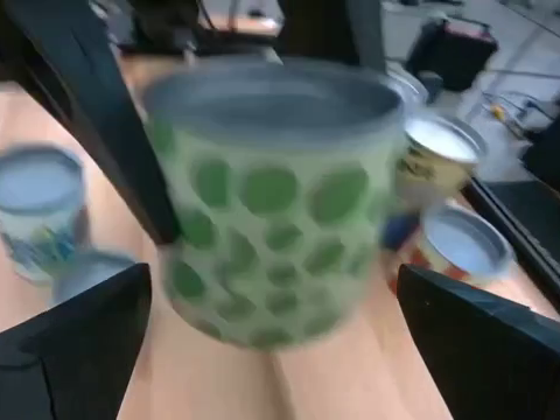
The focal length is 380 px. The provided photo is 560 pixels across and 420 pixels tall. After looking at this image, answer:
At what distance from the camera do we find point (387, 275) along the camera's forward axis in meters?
0.308

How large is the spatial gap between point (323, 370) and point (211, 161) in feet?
0.670

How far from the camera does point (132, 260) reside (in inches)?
10.50

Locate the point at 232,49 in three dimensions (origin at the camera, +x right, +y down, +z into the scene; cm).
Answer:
(-7.5, -25.2, 58.8)

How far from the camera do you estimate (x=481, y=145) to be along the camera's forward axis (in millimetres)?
284

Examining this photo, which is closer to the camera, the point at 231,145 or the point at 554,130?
the point at 231,145

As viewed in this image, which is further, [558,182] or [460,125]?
[558,182]

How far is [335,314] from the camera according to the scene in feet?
0.307

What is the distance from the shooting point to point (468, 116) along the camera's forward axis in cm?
256.0

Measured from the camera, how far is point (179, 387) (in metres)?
0.246

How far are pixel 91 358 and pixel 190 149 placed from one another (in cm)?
4.4

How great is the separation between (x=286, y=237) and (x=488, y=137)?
2.703 meters

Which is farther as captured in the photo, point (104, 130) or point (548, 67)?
point (548, 67)

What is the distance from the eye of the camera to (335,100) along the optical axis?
10.9cm

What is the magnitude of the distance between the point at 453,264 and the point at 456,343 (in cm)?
18.4

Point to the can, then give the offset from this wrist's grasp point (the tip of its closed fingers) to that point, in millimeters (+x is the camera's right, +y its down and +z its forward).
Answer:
(275, 233), offset (-1, -14, -35)

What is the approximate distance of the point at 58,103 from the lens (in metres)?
0.085

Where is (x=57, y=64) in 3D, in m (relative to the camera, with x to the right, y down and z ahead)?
(-0.046, -0.030, 0.074)
